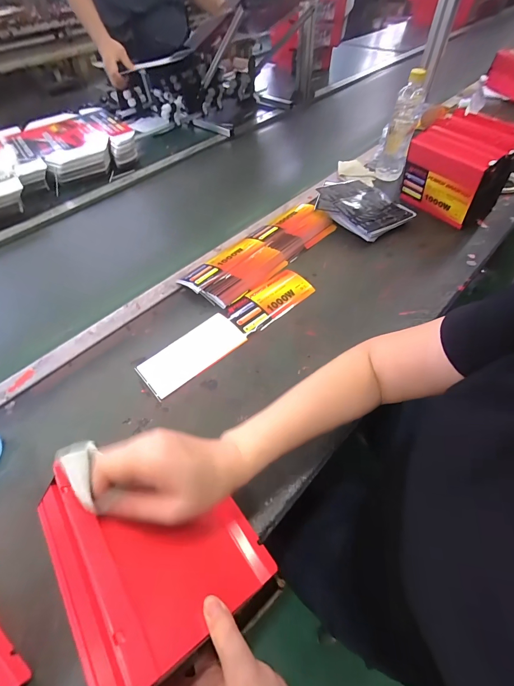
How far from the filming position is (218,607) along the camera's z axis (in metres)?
0.245

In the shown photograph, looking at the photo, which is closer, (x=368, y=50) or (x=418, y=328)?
(x=418, y=328)

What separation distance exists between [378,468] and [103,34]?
4.427 ft

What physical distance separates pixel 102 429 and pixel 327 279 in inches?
18.16

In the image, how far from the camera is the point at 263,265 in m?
0.609

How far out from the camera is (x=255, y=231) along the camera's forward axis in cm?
67.3

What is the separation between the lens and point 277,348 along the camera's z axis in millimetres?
518

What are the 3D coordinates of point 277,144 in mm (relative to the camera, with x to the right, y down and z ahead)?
(68, -663, 1050)

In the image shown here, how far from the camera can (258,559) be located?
314mm

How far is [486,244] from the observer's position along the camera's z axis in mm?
632

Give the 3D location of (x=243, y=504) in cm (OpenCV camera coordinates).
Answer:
(-1.7, 19.5, 37.8)

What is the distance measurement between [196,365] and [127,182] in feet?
2.077

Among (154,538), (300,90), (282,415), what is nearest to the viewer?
(154,538)

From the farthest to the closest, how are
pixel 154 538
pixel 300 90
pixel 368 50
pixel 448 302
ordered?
pixel 368 50 → pixel 300 90 → pixel 448 302 → pixel 154 538

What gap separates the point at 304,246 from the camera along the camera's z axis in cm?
65.8

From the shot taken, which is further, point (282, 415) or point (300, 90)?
point (300, 90)

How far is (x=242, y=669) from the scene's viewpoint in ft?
0.731

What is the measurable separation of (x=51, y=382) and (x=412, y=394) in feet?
1.675

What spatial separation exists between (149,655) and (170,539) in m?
0.081

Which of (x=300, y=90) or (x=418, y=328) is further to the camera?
(x=300, y=90)

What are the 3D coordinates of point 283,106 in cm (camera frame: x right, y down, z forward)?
(9.1, -82.0, 109.0)

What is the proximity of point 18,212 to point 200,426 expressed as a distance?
0.724 metres

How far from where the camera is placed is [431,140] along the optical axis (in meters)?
0.612
